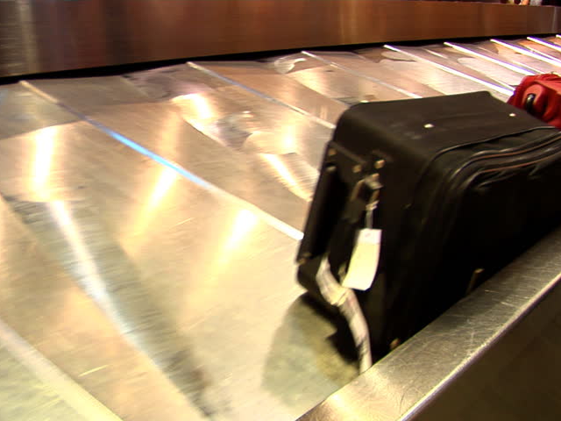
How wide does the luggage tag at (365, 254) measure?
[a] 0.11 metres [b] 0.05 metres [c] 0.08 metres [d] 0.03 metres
[b]
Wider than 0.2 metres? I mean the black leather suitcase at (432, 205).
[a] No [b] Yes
[b]
